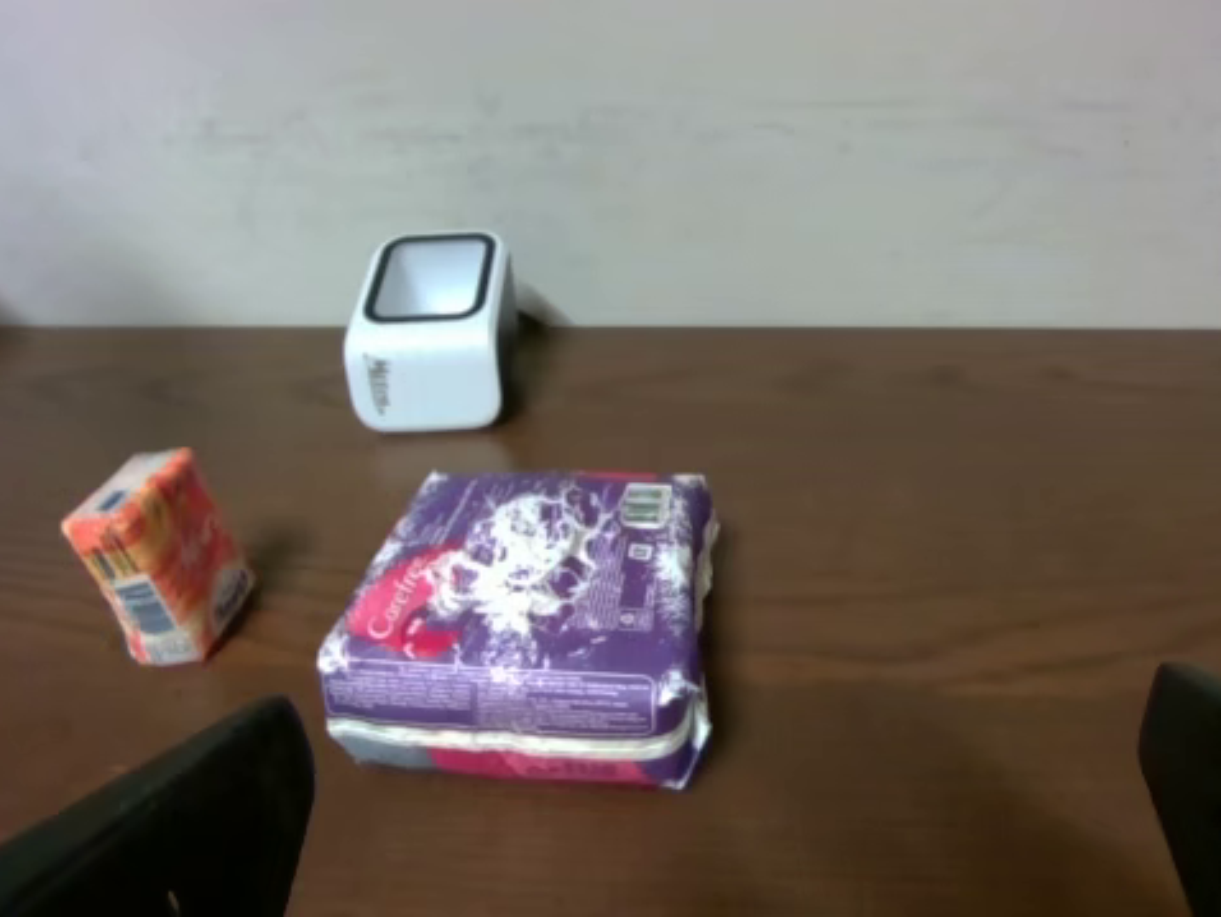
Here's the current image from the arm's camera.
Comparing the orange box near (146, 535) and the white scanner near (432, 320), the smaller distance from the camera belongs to the orange box.
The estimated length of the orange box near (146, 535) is 3.1 inches.
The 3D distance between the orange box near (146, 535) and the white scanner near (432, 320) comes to 7.8 inches.
